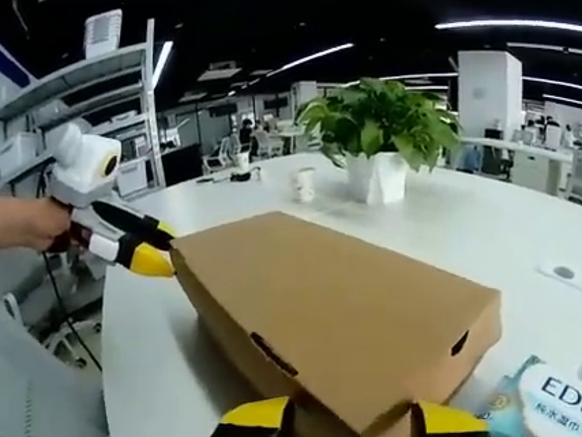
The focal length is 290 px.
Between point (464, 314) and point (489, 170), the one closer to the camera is point (464, 314).
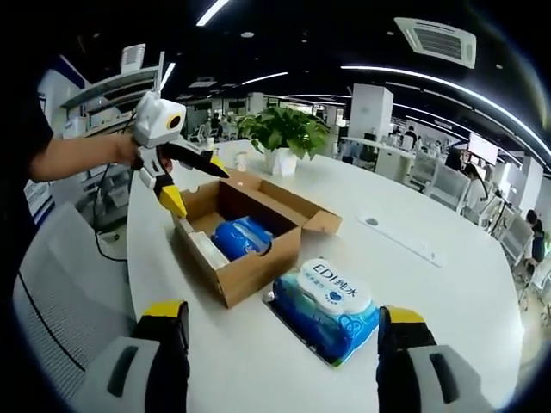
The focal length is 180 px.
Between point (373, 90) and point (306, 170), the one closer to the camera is point (306, 170).
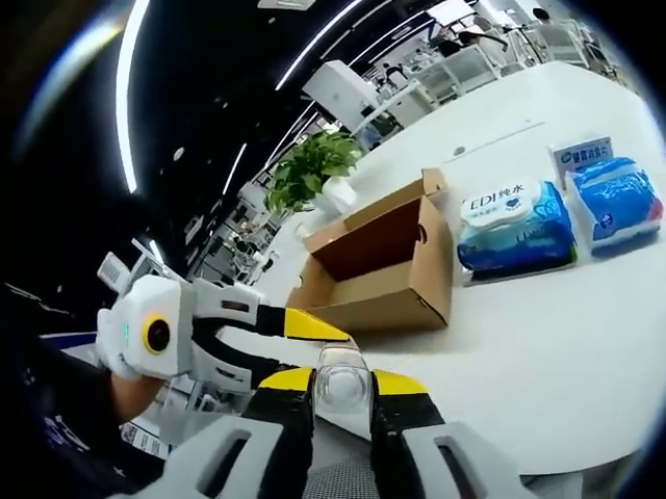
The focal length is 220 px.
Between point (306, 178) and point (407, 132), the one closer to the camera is point (306, 178).
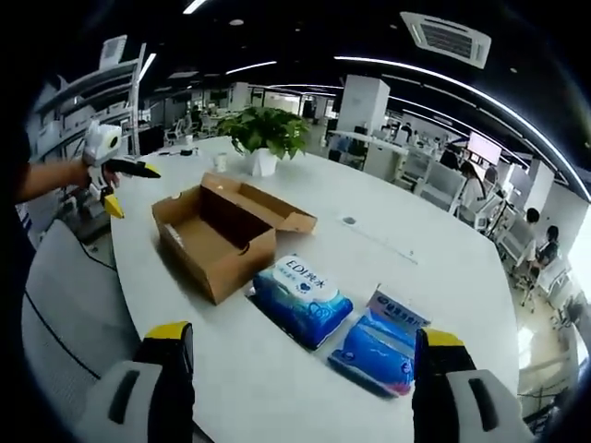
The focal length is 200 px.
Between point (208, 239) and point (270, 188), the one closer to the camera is point (208, 239).
